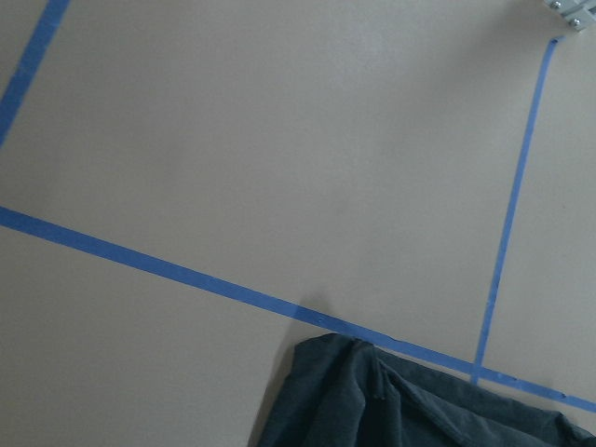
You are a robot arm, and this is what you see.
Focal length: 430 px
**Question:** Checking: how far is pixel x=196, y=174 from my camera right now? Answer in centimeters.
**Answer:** Roughly 28.9 centimeters from the viewpoint.

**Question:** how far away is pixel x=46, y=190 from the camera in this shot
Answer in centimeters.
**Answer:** It's about 25.2 centimeters away.

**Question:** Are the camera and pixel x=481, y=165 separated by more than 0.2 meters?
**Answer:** Yes.

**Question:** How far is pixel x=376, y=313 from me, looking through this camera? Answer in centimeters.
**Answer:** Somewhere near 34.6 centimeters.

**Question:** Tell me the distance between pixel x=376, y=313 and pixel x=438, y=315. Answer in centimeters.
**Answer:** About 6.4 centimeters.

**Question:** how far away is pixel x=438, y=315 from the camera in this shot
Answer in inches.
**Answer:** 14.7 inches or so.

